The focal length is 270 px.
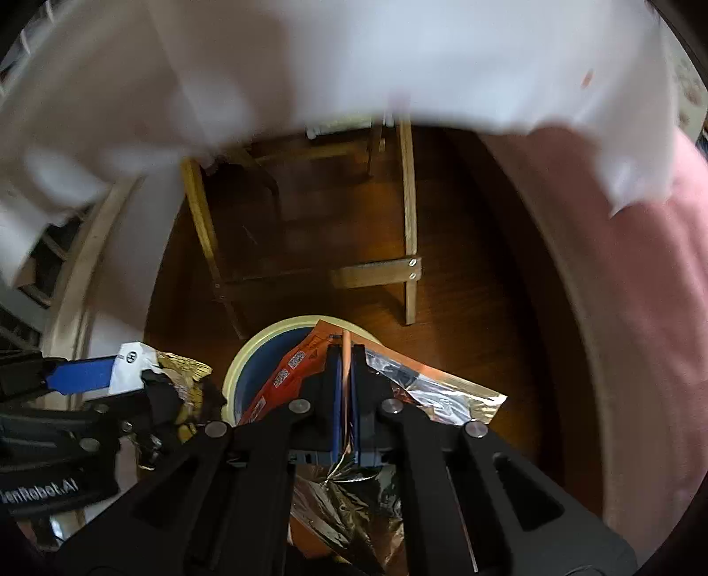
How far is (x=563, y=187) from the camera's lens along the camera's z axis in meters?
0.351

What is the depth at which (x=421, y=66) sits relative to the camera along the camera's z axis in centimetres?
11.0

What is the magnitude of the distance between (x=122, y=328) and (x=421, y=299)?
2.500 ft

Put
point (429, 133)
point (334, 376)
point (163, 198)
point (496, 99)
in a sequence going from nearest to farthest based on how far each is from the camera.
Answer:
1. point (334, 376)
2. point (496, 99)
3. point (163, 198)
4. point (429, 133)

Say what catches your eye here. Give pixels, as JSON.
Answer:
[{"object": "orange foil pouch", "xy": [301, 372]}]

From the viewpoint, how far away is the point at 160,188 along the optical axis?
690 millimetres

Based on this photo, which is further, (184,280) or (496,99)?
(184,280)

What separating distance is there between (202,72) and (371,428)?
0.177 meters

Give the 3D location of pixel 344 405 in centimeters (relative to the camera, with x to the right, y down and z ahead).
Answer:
(-0.2, 4.5, 9.3)

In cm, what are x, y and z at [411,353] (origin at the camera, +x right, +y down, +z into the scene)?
(14.4, 16.6, 60.1)

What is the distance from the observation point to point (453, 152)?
0.963 metres

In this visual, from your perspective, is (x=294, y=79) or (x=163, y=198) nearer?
(x=294, y=79)

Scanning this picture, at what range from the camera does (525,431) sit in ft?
1.530

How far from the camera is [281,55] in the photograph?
0.326 feet

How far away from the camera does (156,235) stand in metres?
0.677

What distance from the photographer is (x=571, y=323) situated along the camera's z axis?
14.81 inches

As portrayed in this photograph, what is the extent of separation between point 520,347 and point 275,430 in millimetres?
683

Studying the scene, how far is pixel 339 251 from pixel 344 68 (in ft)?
2.201
